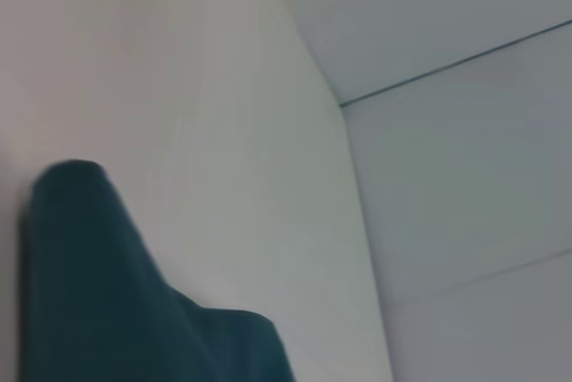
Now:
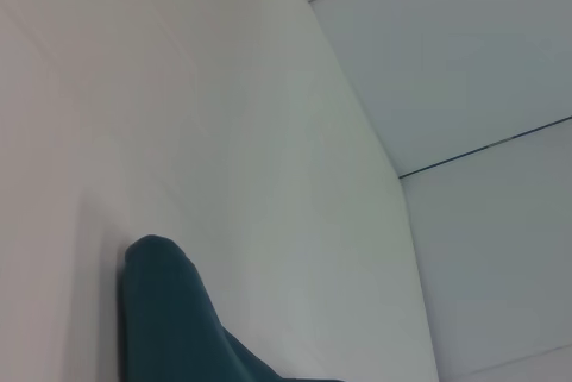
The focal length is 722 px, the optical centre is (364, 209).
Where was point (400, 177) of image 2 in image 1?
[341, 106]
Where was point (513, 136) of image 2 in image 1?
[456, 62]
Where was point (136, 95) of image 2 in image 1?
[37, 18]
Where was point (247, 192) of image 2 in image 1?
[170, 121]
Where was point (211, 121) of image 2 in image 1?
[127, 46]
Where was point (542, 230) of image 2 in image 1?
[483, 157]
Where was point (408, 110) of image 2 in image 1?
[349, 35]
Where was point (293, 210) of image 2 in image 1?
[222, 139]
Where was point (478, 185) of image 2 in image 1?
[421, 112]
